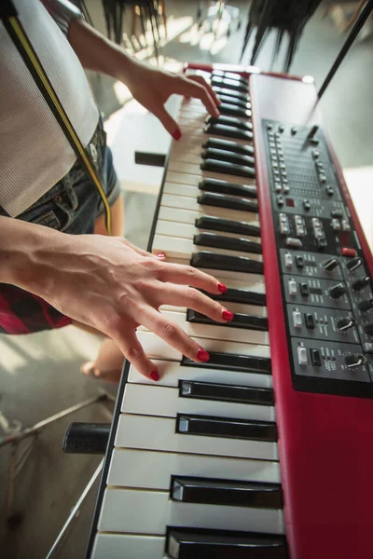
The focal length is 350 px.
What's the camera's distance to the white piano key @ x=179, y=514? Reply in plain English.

The camera is separated from the white piano key @ x=179, y=514 by 26.4 centimeters.

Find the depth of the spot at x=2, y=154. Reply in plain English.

The range from the camera to the spot at x=2, y=154 is 30.1 centimeters.

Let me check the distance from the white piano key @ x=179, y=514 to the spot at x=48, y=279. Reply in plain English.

Measured point to point, the white piano key @ x=179, y=514 and the spot at x=48, y=279 are 21.1 centimeters apart.

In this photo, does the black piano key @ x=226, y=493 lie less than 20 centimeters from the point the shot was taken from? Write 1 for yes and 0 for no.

0

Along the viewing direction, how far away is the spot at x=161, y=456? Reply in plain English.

The picture puts the spot at x=161, y=456 at a depth of 28.1 centimeters.

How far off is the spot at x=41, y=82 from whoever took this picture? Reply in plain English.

From the look of it, the spot at x=41, y=82 is 31.8 centimeters from the camera.

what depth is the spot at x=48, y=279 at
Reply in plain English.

The distance from the camera to the spot at x=48, y=279 comes out to 28.5 centimeters.

